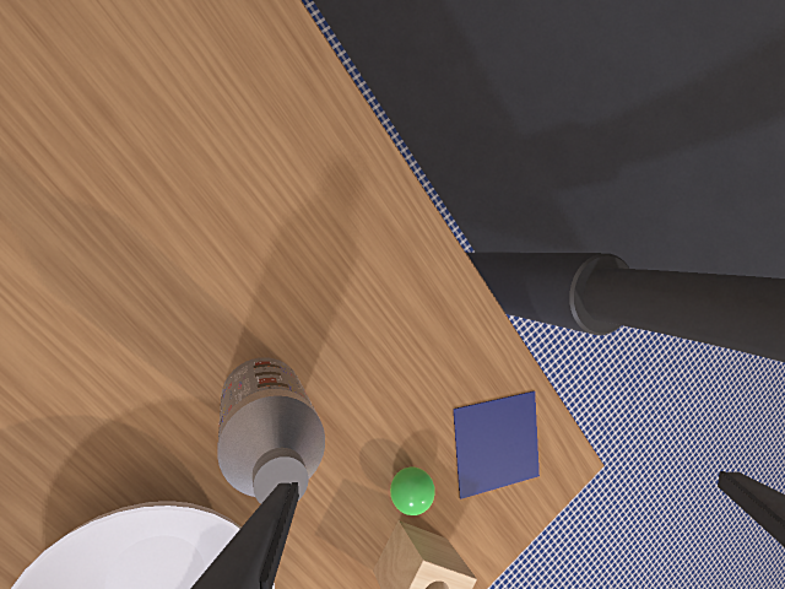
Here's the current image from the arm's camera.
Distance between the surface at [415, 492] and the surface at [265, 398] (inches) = 8
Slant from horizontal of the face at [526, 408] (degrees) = 0
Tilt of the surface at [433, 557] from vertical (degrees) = 1
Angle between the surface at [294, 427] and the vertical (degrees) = 33
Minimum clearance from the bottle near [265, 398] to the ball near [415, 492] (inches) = 4
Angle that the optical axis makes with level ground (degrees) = 70
